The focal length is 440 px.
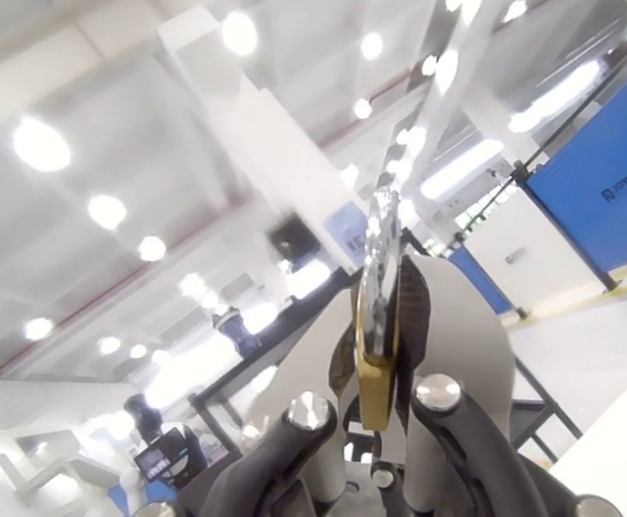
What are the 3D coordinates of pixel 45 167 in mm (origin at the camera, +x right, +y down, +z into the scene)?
(-2410, -810, 4403)

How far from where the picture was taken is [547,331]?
3277 mm

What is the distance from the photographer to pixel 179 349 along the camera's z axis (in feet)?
24.990

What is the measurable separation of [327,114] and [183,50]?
2697mm

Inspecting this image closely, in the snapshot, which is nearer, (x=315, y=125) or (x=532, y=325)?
(x=532, y=325)

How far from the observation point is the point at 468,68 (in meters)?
6.052

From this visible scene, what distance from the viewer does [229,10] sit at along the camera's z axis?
3.897 meters

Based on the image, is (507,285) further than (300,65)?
No

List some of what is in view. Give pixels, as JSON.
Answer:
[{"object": "lock", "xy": [377, 392]}]

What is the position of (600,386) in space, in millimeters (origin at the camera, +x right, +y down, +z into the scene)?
(1401, 626, 1903)

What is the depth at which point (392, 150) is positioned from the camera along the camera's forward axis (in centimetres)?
706.7

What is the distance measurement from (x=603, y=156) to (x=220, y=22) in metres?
3.241

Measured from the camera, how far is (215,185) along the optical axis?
6.078 m

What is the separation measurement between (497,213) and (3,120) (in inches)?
145.70

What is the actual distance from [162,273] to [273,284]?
1.566m

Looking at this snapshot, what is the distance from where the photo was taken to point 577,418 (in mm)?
1806

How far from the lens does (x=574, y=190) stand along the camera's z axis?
109.39 inches

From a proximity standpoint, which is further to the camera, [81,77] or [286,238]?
[286,238]
